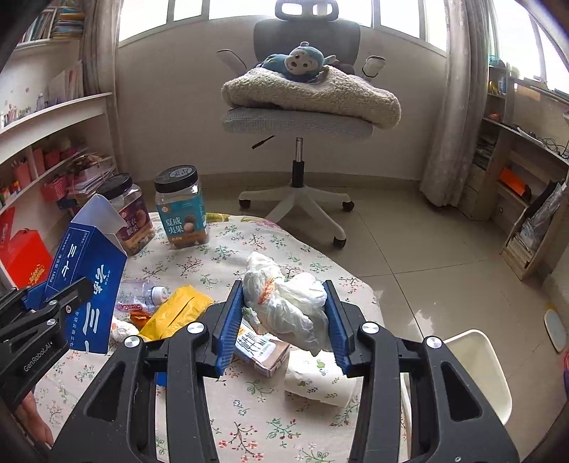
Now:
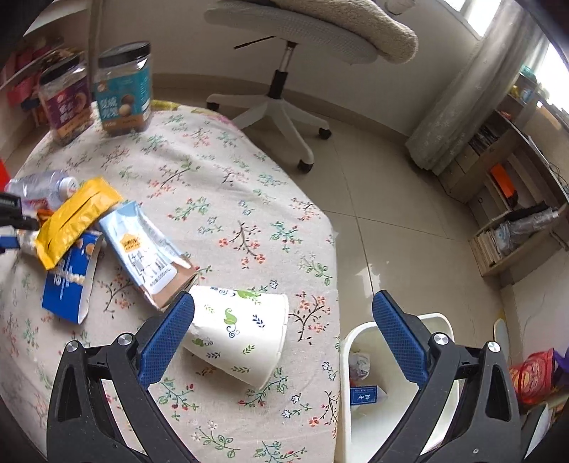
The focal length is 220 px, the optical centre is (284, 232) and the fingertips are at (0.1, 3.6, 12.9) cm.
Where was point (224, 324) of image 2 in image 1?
[317, 369]
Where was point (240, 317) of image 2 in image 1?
[327, 363]
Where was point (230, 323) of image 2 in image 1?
[321, 367]
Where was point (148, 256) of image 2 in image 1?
[250, 338]
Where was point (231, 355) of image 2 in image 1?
[324, 387]
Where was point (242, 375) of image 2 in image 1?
[332, 400]
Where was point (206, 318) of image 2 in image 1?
[304, 367]
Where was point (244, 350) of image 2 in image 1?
[333, 381]
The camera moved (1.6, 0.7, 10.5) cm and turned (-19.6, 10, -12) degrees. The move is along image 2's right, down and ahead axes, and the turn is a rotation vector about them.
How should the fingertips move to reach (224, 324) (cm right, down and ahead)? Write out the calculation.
Same point in image 1: (317, 369)
Lens distortion: too large to triangulate
Estimated depth ~ 14.5 cm
Right of the camera ~ -4.4 cm
Down from the camera ~ 6.6 cm
From the fingertips = (right, down, depth) - fingertips = (-4.4, 6.6, 14.5) - (0.1, 3.6, 12.9) = (-4.5, 3.0, 1.6) cm
Would closing now pinch that exact spot? no
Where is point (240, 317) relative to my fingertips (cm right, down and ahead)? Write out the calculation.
Same point in image 1: (327, 363)
Lens distortion: too large to triangulate
Estimated depth ~ 15.2 cm
Right of the camera ~ -3.3 cm
Down from the camera ~ 6.3 cm
From the fingertips = (right, down, depth) - fingertips = (-3.3, 6.3, 15.2) - (0.1, 3.6, 12.9) = (-3.4, 2.7, 2.3) cm
Would closing now pinch that exact spot? no
